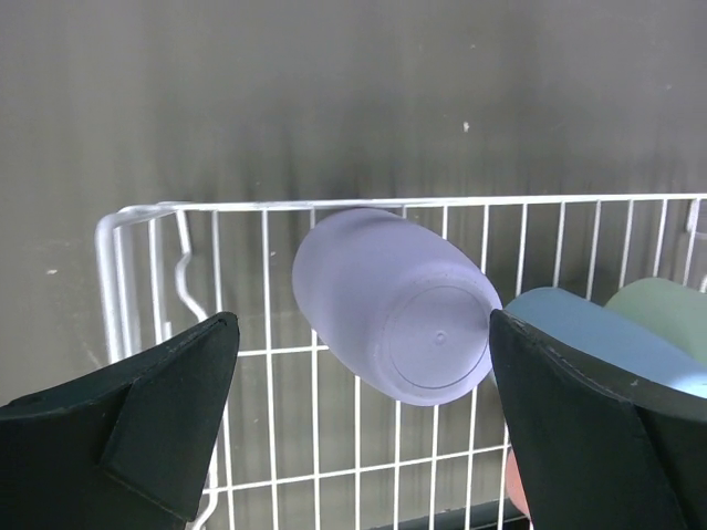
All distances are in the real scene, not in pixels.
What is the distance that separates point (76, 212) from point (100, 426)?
0.731 ft

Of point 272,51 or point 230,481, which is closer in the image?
point 272,51

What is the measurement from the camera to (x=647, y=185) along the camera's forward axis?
33.0 cm

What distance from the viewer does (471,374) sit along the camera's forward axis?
0.153m

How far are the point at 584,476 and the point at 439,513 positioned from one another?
30.7cm

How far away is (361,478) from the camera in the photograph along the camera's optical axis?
1.062ft

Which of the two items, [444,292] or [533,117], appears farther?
[533,117]

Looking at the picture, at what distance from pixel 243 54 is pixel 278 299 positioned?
0.497 feet

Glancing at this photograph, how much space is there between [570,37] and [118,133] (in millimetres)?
302

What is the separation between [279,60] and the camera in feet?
0.856

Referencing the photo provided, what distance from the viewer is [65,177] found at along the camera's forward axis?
24.9 cm

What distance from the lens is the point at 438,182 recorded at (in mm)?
295

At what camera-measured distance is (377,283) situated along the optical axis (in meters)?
0.149

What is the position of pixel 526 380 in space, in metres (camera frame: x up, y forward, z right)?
(-0.030, 0.112, 0.045)

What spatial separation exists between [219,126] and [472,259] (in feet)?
0.627

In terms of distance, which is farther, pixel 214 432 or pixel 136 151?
pixel 136 151

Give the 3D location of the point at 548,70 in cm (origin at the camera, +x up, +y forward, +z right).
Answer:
(13.6, 29.7, 13.6)

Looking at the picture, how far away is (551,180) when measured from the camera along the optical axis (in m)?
0.312

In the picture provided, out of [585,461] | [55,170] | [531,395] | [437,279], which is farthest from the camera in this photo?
[55,170]

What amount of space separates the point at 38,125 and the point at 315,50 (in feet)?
0.539

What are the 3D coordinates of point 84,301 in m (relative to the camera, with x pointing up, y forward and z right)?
(-0.022, 0.263, -0.164)

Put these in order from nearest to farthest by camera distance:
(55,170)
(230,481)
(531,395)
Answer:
(531,395), (55,170), (230,481)

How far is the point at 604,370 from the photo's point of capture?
91 mm
